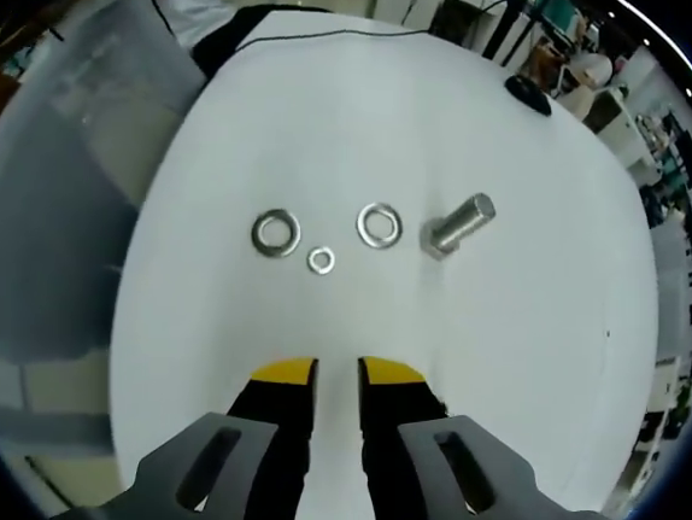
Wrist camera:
Q: How wide is the small washer at (380, 209), so I know how far to open the claw? Answer in a sentence.
A: In reality, the small washer at (380, 209) is 3 centimetres wide.
